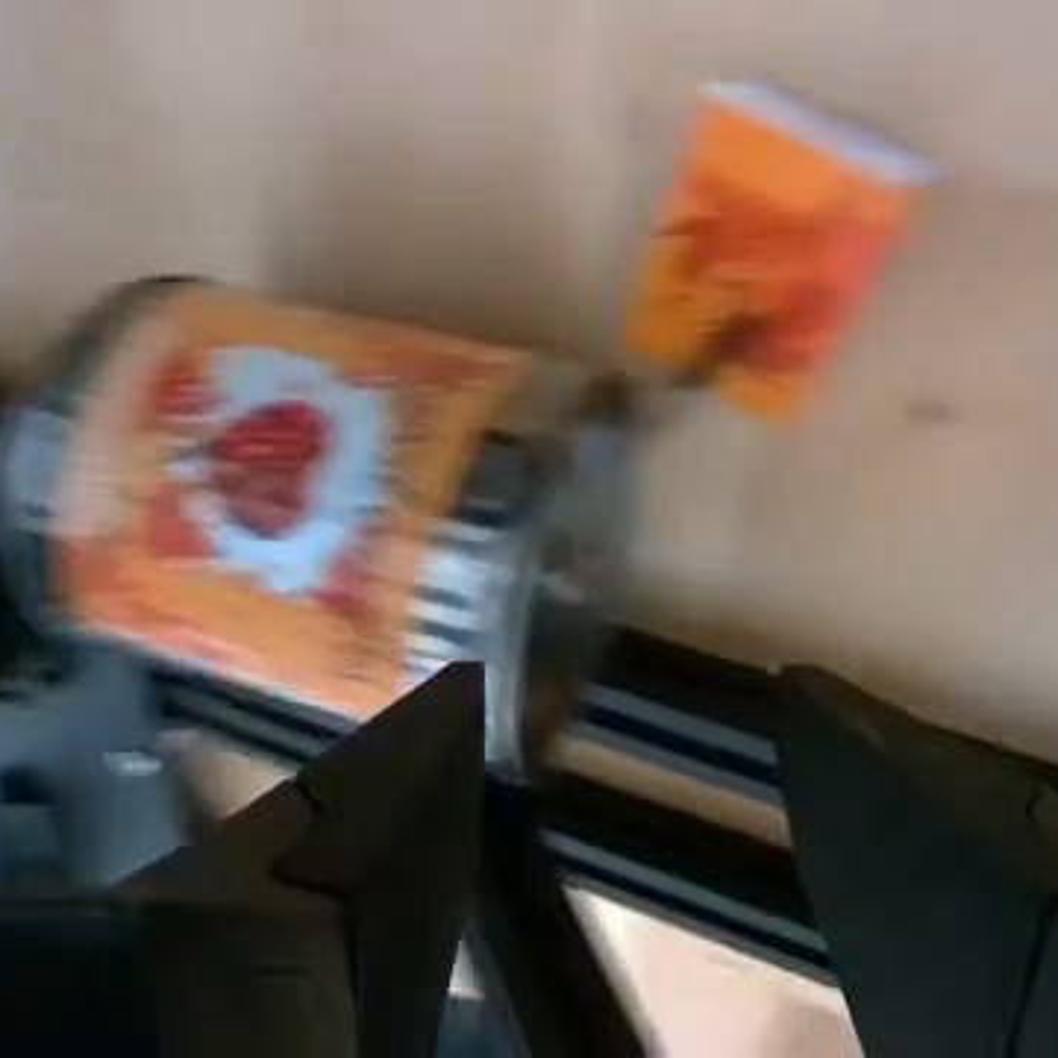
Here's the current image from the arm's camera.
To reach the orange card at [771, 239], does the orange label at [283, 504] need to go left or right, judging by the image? right
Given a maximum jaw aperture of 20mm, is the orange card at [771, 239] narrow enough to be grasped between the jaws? no
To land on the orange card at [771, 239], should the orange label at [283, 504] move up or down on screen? up
